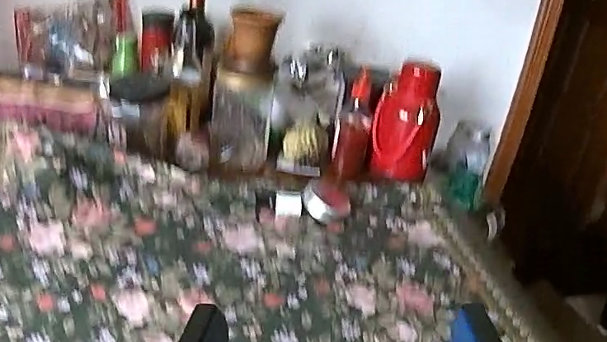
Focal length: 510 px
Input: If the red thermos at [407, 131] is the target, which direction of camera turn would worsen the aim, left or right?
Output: Left.
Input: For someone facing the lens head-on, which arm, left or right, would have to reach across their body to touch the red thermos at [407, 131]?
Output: Right.
